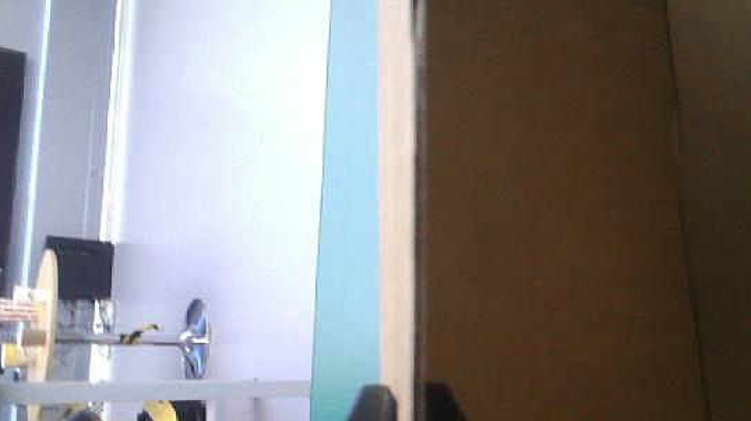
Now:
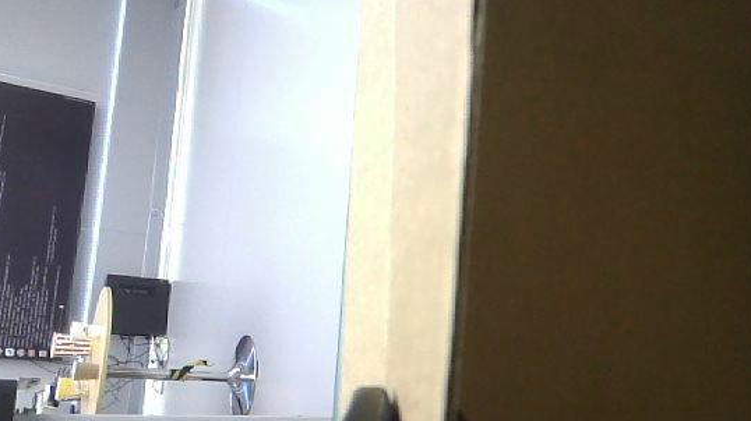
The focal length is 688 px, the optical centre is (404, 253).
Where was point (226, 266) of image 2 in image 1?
[174, 228]
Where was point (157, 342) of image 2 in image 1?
[101, 305]
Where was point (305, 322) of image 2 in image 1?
[259, 286]
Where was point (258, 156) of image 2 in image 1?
[205, 116]
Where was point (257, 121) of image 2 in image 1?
[203, 79]
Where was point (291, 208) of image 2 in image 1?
[241, 170]
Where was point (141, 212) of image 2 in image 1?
[80, 171]
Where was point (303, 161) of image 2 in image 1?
[254, 122]
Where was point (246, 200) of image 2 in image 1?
[193, 160]
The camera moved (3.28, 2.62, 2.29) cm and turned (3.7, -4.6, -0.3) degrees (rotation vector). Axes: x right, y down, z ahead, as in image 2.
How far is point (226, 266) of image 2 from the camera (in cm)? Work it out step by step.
Same point in image 1: (174, 228)
Lens distortion: small
Corrected for the turn = (174, 228) rotated by (-3.7, 4.6, 0.3) degrees = (234, 271)
Parallax in x = 234 - 226 = 8 px, too small to triangulate
Estimated depth ≈ 308.3 cm
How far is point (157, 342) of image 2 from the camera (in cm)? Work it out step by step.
Same point in image 1: (101, 305)
Lens distortion: small
Corrected for the turn = (101, 305) rotated by (-3.7, 4.6, 0.3) degrees = (163, 346)
Parallax in x = 163 - 157 = 6 px, too small to triangulate
Estimated depth ≈ 373.4 cm
